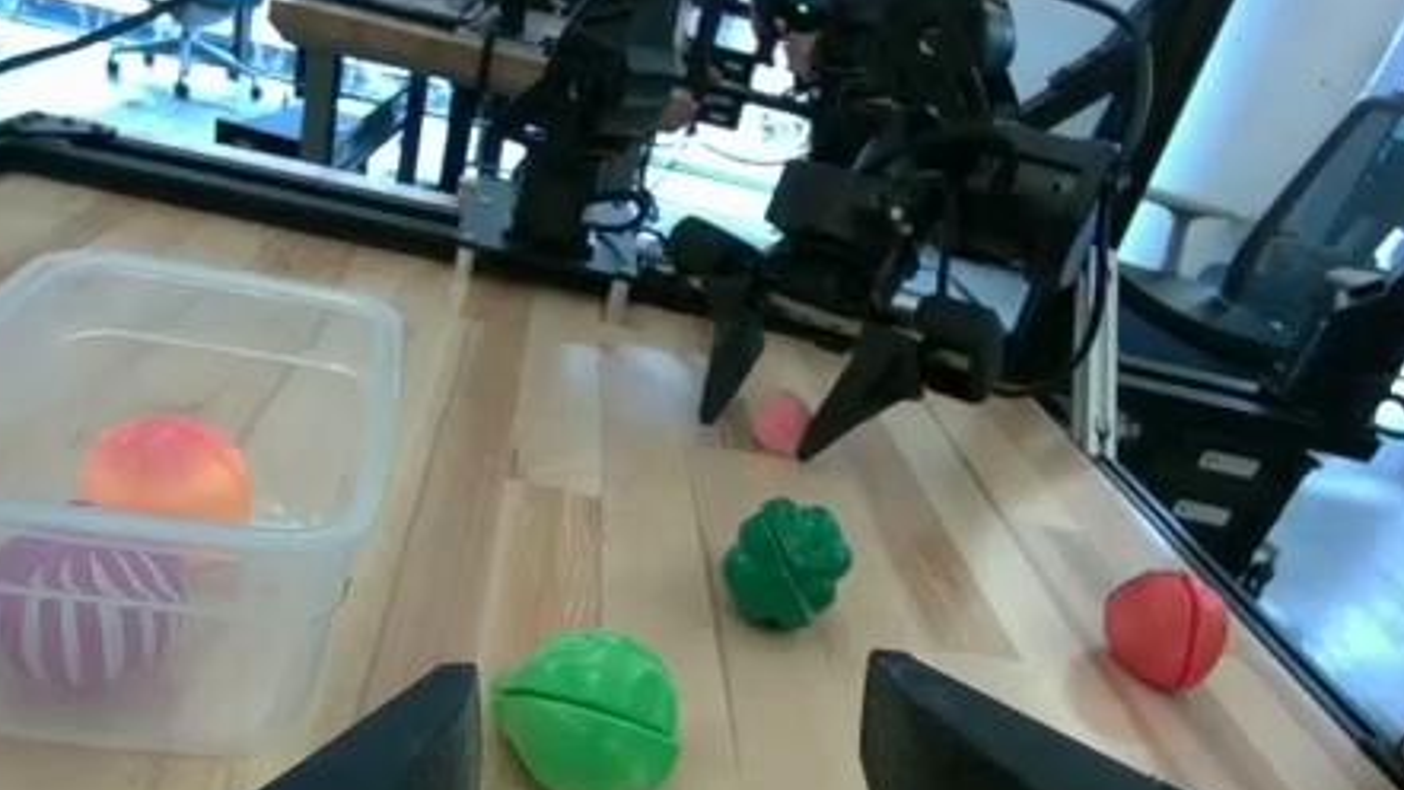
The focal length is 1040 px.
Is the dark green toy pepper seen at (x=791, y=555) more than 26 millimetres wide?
Yes

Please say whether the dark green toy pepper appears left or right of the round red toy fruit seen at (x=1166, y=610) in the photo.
Left

